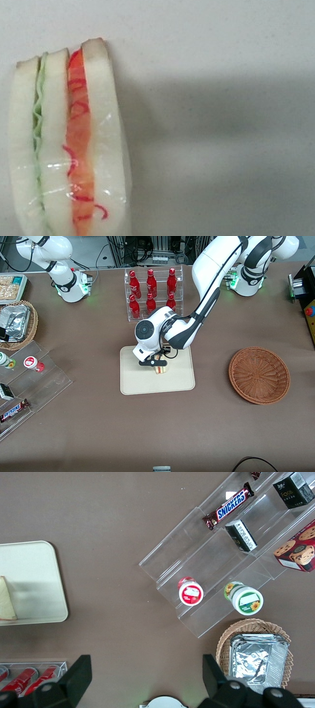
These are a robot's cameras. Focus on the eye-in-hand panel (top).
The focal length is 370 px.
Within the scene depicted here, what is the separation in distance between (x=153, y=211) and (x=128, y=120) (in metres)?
0.055

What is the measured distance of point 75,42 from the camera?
18.5 cm

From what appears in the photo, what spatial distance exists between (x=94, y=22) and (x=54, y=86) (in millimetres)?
44

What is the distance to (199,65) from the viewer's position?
19.1 centimetres

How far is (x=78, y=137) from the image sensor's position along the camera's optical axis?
0.148 meters

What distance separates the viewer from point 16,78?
0.537 ft

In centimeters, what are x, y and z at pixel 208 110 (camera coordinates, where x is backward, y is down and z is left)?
(-19.6, -0.4, -2.5)

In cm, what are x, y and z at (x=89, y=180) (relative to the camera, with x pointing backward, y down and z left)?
(-14.2, 2.4, 2.6)

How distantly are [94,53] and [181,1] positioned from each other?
0.050 metres

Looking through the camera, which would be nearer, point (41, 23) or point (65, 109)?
point (65, 109)

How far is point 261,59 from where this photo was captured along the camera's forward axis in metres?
0.192

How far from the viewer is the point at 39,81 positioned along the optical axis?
0.159 metres

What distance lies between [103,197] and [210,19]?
101mm

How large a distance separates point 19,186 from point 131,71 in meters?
0.082

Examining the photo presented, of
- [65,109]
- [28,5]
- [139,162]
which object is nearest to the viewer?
[65,109]

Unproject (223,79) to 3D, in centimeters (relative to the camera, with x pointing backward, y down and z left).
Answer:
(-19.3, -1.9, -3.2)

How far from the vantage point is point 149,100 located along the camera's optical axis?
0.194 metres

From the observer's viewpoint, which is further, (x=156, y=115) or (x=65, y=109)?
(x=156, y=115)

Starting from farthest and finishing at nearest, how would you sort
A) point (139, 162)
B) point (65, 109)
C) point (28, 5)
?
point (139, 162) → point (28, 5) → point (65, 109)

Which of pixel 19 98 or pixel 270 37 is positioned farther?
pixel 270 37

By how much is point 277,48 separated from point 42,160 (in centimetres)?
12.4

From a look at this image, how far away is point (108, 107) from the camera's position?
0.154m

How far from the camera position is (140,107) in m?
0.194
